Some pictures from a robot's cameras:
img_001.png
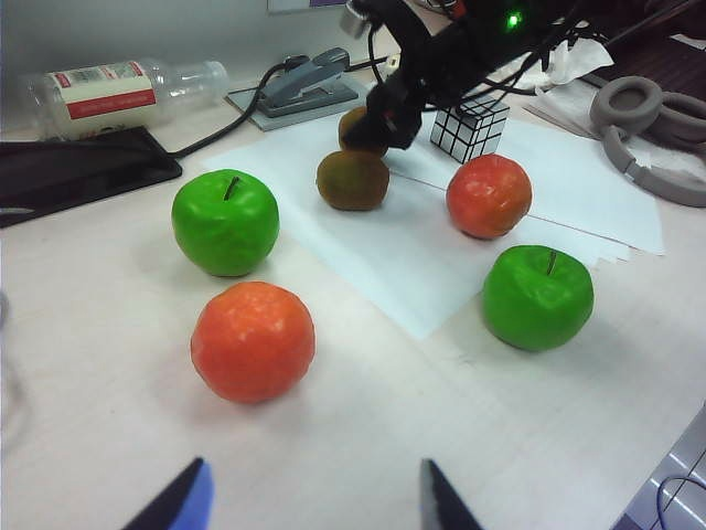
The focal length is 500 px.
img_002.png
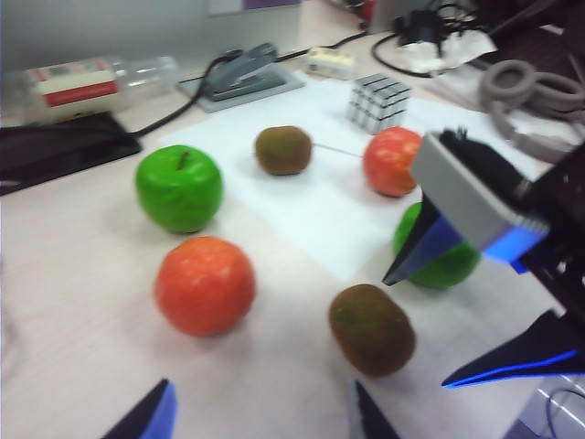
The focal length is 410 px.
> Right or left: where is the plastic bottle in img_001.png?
Left.
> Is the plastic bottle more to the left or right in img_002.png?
Left.
